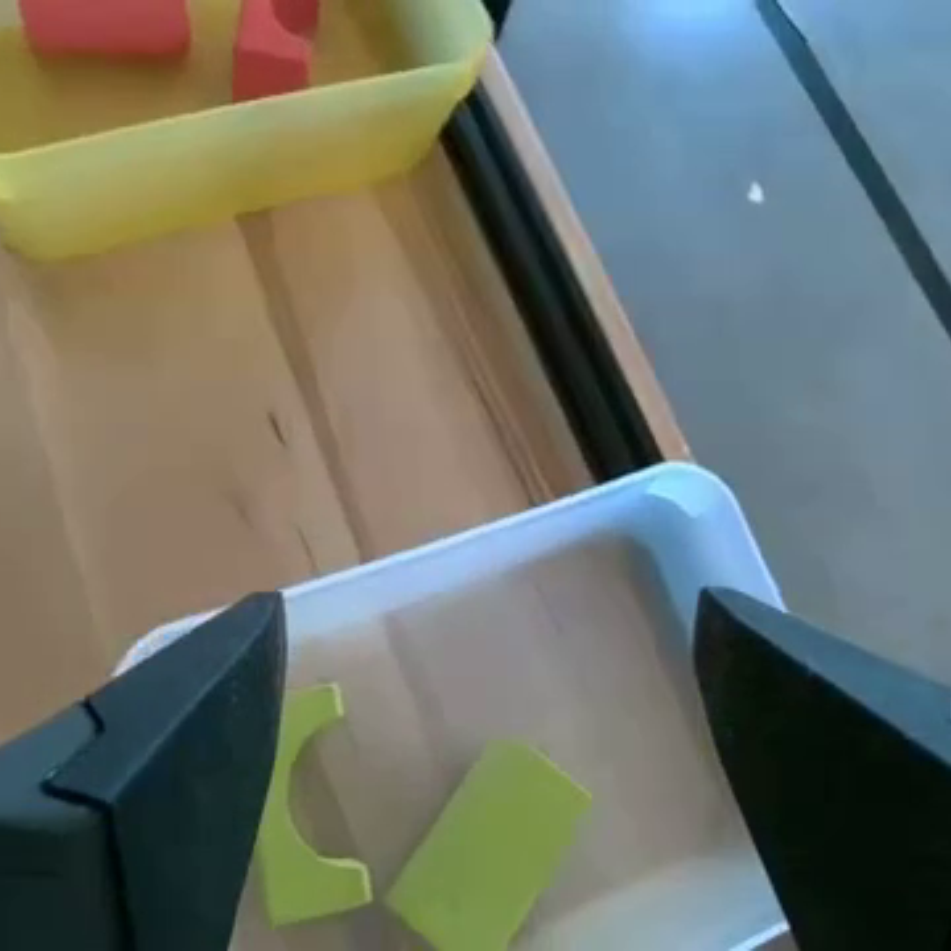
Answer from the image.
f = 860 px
Prompt: Swinging the camera right or left would put the yellow bin @ (112, 154) closer to the centre of view. Which is it?
Response: left

Prompt: Pushing the yellow bin @ (112, 154) from its right side in the image, would it travel toward the middle or the edge of the photo?
Response: the edge

